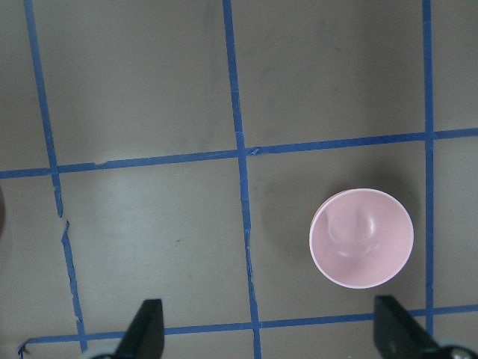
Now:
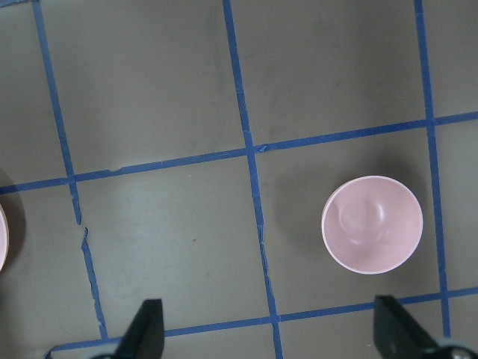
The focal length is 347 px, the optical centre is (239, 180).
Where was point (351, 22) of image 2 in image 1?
[355, 26]
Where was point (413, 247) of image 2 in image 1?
[402, 263]
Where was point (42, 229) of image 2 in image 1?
[22, 220]
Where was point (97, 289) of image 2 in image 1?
[76, 284]
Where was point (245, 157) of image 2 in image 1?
[236, 159]
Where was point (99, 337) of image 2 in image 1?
[76, 332]
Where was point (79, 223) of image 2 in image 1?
[60, 215]
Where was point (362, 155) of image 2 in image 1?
[357, 165]
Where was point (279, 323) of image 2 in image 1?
[260, 329]
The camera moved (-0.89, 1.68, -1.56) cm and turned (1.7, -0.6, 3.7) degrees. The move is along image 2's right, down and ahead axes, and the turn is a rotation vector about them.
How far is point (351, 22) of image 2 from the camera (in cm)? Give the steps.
Same point in image 1: (355, 26)
Lens distortion: small
Corrected for the turn = (355, 26) rotated by (-1.7, 0.6, -3.7) degrees = (348, 30)
Parallax in y = 30 − 22 = 8 px, too small to triangulate
Estimated depth ≈ 43.0 cm
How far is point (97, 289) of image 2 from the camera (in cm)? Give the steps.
Same point in image 1: (76, 284)
Lens distortion: small
Corrected for the turn = (76, 284) rotated by (-1.7, 0.6, -3.7) degrees = (86, 305)
Parallax in y = 305 − 289 = 16 px
Pixels from centre = 305 − 180 = 125 px
Depth = (focal length × move down − pixels from centre × move ahead) ÷ parallax = (347 × 1.68 − 125 × (-1.56)) ÷ 16 = (582.96 − (-195)) ÷ 16 = 777.96 ÷ 16 = 48.6 cm
